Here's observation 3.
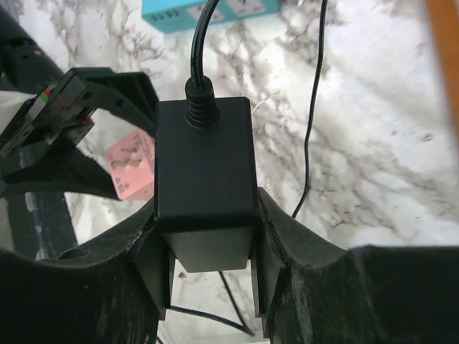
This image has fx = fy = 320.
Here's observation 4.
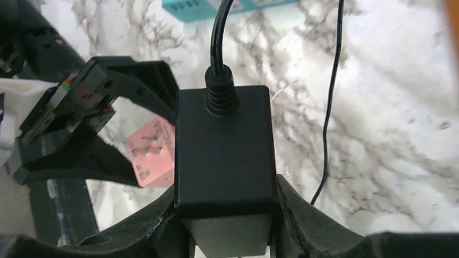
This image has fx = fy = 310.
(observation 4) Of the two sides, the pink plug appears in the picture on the left.
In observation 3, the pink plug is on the left.
